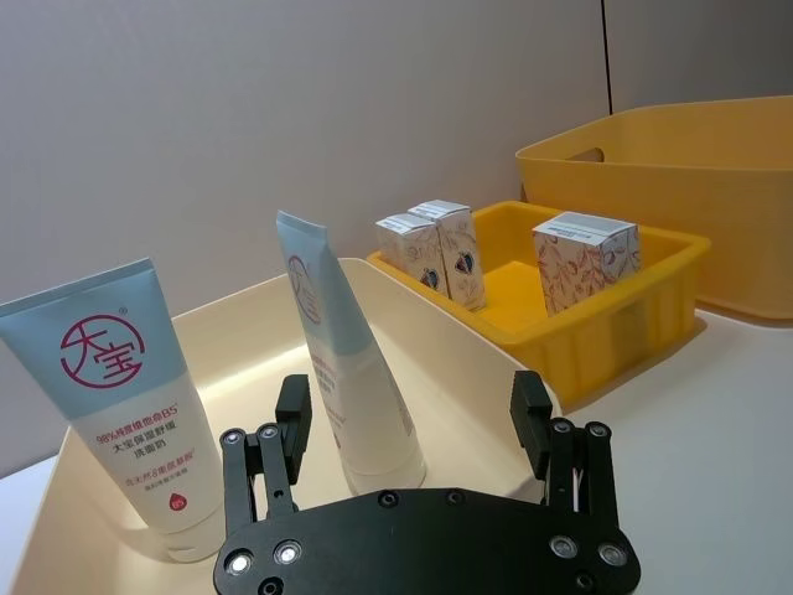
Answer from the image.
<question>Am I right that the carton @ (587, 253) is wider than 14 cm?
A. Yes
B. No</question>
<answer>B.</answer>
<question>Please report the distance between the lens and the carton @ (587, 253).
A. 19.9 cm
B. 31.1 cm</question>
<answer>B.</answer>
<question>Range to the small yellow bin @ (579, 347)?
A. 48.3 cm
B. 20.0 cm
C. 12.9 cm
D. 31.1 cm</question>
<answer>D.</answer>
<question>What's the as-the-crow-flies distance from the small yellow bin @ (579, 347) to the carton @ (587, 253)?
A. 2.5 cm
B. 3.9 cm
C. 6.0 cm
D. 1.6 cm</question>
<answer>C.</answer>
